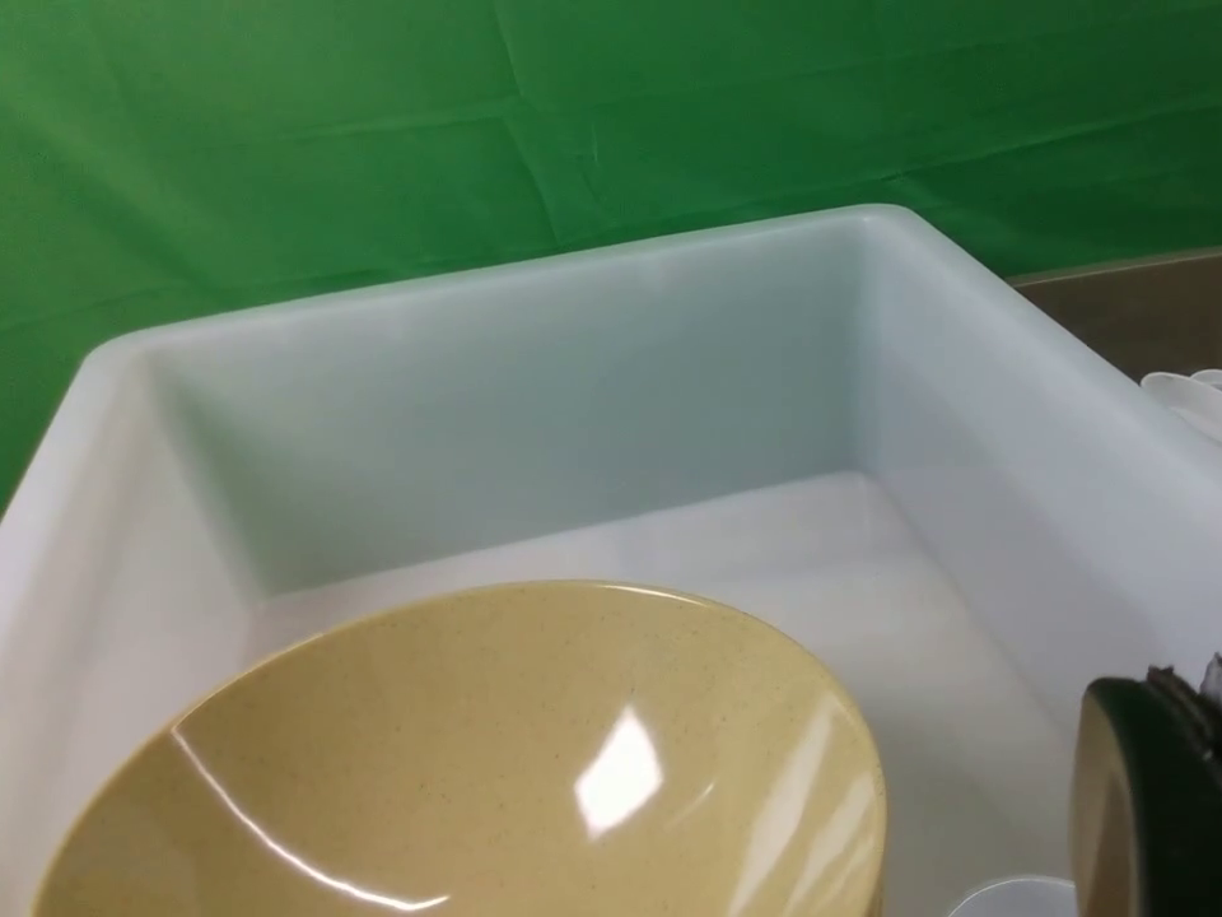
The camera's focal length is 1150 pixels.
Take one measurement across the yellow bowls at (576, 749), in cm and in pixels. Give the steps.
Real size ≈ 22.0 cm
Endpoints: (140, 749), (875, 749)
Size in the image = 875 - 140 = 735 px
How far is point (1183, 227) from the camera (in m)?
0.66
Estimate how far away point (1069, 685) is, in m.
0.47
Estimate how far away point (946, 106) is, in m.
0.61
